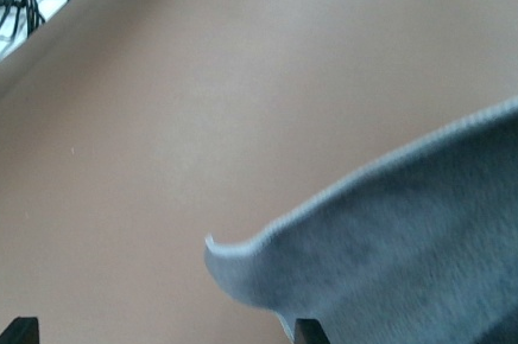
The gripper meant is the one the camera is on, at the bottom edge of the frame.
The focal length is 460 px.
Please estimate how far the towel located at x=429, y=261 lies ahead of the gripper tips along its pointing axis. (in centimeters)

3.0

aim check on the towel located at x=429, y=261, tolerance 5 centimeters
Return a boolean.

False

